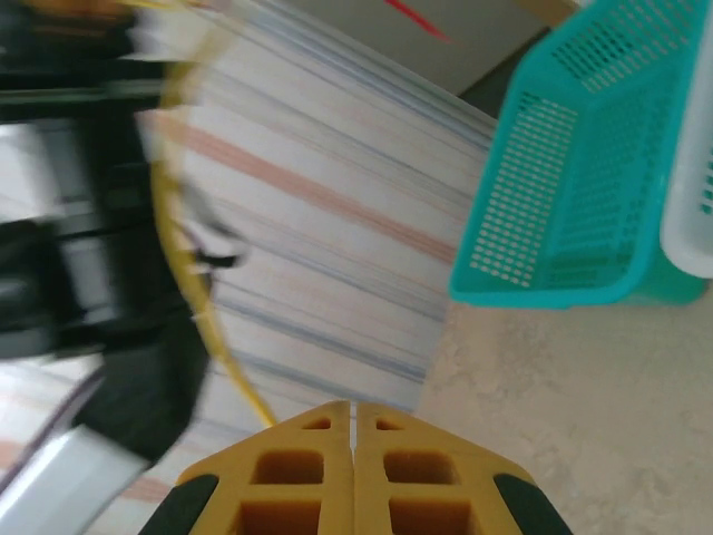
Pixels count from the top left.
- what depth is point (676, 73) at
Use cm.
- 46.0 centimeters.
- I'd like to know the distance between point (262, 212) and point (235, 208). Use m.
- 0.043 meters.
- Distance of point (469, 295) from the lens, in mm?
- 478 millimeters.
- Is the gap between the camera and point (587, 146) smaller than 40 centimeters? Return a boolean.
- False
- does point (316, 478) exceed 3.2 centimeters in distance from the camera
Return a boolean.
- True
